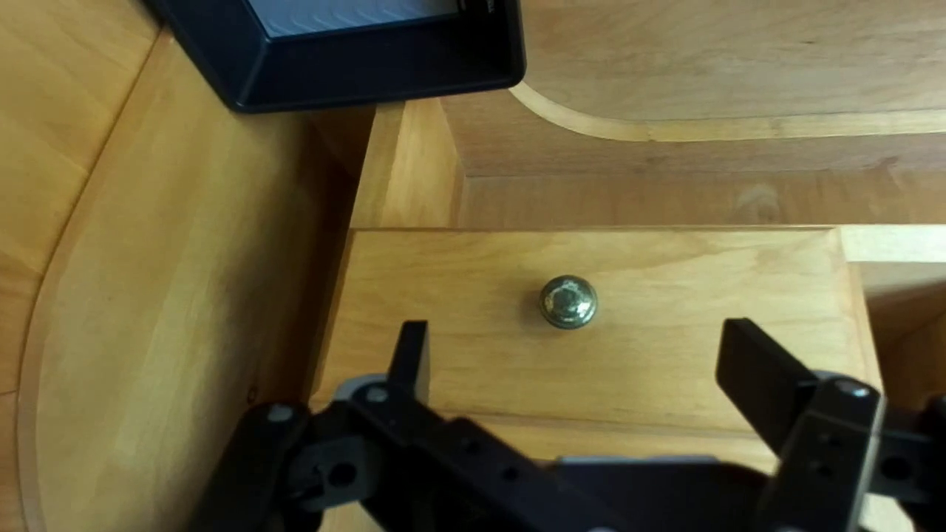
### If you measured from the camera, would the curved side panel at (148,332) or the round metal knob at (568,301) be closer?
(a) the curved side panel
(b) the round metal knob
b

